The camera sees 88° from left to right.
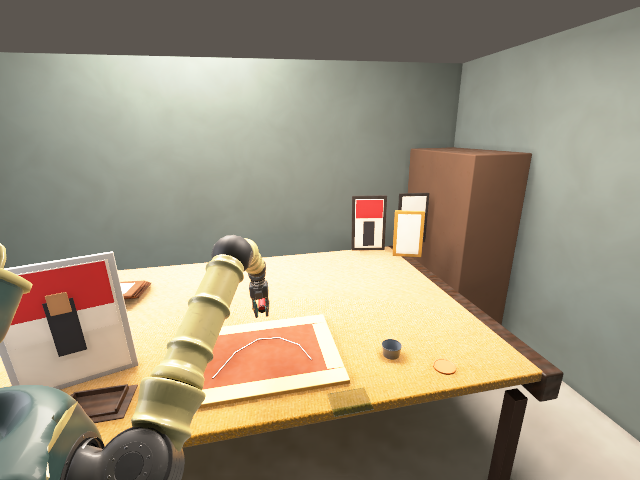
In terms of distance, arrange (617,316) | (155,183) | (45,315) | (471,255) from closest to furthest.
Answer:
1. (45,315)
2. (617,316)
3. (471,255)
4. (155,183)

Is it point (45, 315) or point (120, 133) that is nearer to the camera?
point (45, 315)

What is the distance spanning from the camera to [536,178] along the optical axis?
2.53m

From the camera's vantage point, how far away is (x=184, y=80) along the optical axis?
2828 mm

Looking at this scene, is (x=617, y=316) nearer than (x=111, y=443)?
No

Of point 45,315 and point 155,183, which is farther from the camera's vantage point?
point 155,183

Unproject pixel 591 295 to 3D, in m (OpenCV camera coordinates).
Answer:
(1.793, 0.367, 2.179)

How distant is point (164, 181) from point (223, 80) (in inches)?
41.36

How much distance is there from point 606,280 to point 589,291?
14.3 cm

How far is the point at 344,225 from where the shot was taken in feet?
11.60

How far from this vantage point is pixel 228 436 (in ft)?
4.00

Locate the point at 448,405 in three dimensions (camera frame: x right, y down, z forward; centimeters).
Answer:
(87.4, 112.6, 224.4)

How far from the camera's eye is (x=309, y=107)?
10.169 ft

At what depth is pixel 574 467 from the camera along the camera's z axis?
5.976ft

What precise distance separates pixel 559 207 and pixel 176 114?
314.0 cm

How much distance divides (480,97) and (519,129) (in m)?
0.61

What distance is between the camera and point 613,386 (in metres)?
2.09

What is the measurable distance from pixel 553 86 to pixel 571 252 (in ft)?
3.85

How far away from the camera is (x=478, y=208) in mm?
2591

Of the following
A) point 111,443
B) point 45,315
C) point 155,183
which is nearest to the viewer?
point 111,443

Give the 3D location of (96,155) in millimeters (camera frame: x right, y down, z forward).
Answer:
(-1941, -734, 2864)

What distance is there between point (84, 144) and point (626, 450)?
439.9 centimetres

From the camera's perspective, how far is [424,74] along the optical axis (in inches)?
126.88
